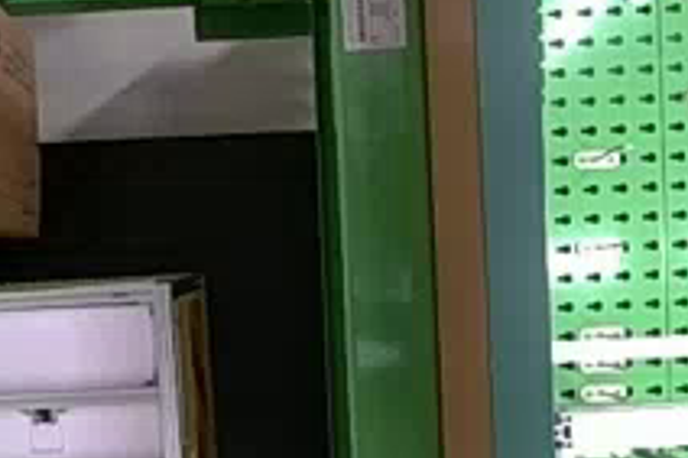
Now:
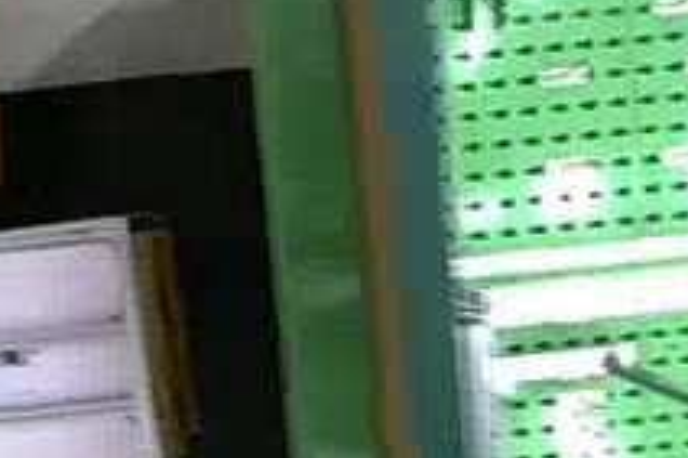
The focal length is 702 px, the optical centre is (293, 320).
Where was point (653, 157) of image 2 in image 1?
[683, 242]
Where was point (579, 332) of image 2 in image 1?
hidden
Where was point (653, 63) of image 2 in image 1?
[686, 150]
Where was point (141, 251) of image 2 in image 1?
[179, 316]
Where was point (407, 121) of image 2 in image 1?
[510, 250]
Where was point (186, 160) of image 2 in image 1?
[221, 220]
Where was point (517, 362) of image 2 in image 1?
hidden
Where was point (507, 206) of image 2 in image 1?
hidden
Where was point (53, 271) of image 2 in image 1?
[92, 331]
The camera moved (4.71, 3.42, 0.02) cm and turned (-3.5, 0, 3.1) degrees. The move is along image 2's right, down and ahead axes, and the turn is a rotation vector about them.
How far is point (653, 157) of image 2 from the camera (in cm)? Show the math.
In image 1: (683, 242)
Lens distortion: small
With the camera's turn undone = (683, 242) rotated by (3.5, 0, -3.1) degrees = (681, 177)
Disparity in x = 681 - 653 = 28 px
Pixels from centre = 681 - 293 = 388 px
Depth = (focal length * move right - pixels from centre * move ahead) / disparity = (702 * 4.71 - 388 * 0.02) / 28 = (3306.42 - 7.76) / 28 = 3298.66 / 28 = 117.8 cm
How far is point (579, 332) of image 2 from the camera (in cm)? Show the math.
In image 1: hidden, so can't triangulate
Estimated depth ≈ 121.3 cm
